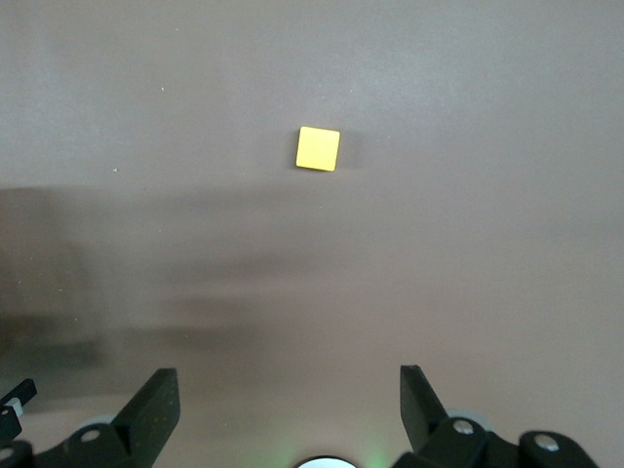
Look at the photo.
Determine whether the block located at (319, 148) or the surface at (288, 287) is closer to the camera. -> the block located at (319, 148)
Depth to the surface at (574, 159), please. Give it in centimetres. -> 52.0 cm
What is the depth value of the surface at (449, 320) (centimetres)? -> 58.7 cm
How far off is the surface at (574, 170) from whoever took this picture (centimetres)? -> 52.3 cm
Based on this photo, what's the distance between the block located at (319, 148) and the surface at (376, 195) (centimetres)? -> 11.0 cm
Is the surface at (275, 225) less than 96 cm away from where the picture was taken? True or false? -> true
